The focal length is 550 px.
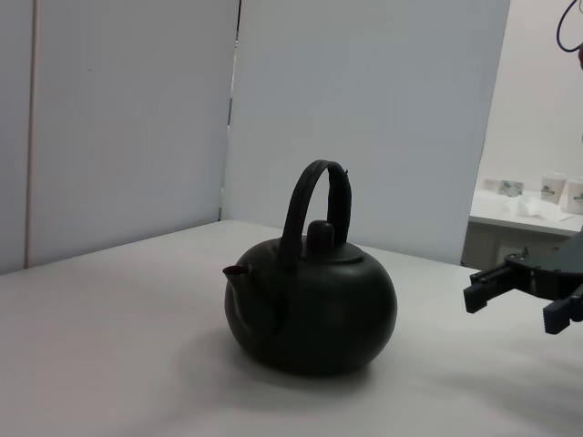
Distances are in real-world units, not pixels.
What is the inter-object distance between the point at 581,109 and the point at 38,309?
213.1 centimetres

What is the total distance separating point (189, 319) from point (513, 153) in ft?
6.519

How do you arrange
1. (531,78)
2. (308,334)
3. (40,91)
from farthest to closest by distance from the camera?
(531,78) > (40,91) > (308,334)

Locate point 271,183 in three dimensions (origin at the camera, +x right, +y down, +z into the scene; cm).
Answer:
(-2.3, -6.1, 90.2)

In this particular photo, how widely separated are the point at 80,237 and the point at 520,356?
0.480 metres

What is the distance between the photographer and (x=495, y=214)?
5.580ft

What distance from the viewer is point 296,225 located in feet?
1.275

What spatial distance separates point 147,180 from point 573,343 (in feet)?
1.737

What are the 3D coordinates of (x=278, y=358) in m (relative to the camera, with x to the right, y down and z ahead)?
(-0.005, 0.097, 0.393)

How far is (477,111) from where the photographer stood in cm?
77.3

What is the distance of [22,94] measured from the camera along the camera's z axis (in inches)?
21.17

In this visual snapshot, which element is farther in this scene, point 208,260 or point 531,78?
point 531,78

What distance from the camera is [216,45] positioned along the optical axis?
0.827 m

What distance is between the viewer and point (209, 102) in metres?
0.841

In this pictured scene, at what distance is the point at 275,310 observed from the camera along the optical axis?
1.238 feet

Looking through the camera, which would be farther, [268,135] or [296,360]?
[268,135]

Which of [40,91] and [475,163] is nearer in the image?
[40,91]

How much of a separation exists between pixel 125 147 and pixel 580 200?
5.853 ft

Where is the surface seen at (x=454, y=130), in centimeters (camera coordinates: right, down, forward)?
(23.8, -12.7, 78.7)

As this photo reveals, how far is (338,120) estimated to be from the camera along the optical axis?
843mm

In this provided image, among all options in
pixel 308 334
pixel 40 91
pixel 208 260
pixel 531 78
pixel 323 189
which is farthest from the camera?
pixel 531 78

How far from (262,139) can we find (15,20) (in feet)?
1.440

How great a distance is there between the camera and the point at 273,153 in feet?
2.925
